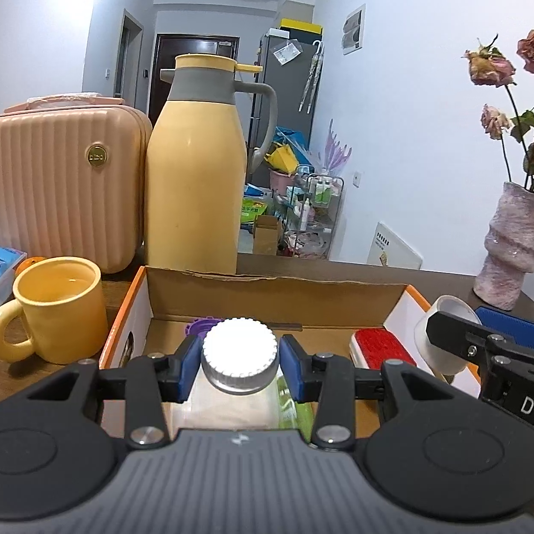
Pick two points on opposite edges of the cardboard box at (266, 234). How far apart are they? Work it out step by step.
True size ≈ 18.7 cm
Endpoints: (252, 234), (281, 235)
Size in the image = √((281 - 252)² + (235 - 234)²) = 29 px
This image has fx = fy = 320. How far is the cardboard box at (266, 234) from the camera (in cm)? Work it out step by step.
Distance = focal length × true size / size in the image = 320 × 18.7 / 29 = 206.3 cm
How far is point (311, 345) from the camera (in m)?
0.352
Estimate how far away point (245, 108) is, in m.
3.663
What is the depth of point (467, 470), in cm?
3.9
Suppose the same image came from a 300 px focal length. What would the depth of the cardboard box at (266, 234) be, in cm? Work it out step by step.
Distance = focal length × true size / size in the image = 300 × 18.7 / 29 = 193.4 cm
